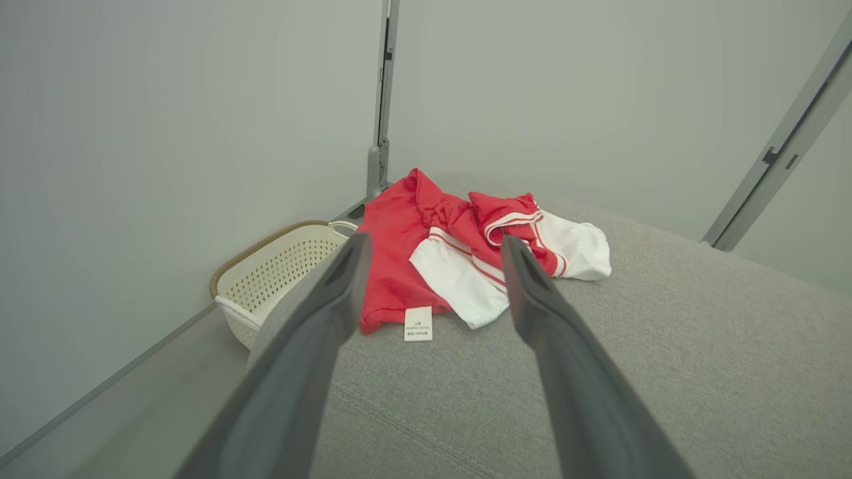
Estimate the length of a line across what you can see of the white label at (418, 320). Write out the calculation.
Physical size ~ 3.0 cm
Edge pixels: (418, 307), (418, 340)
Apparent size = 340 - 307 = 33 px
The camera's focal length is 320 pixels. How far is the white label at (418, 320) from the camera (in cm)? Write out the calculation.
Depth = focal length * physical size / apparent size = 320 * 3.0 / 33 = 29.1 cm
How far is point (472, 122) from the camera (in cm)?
94.3
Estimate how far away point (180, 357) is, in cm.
55.3
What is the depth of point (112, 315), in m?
0.458
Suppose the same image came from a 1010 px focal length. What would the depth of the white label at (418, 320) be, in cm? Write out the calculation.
Depth = focal length * physical size / apparent size = 1010 * 3.0 / 33 = 91.8 cm
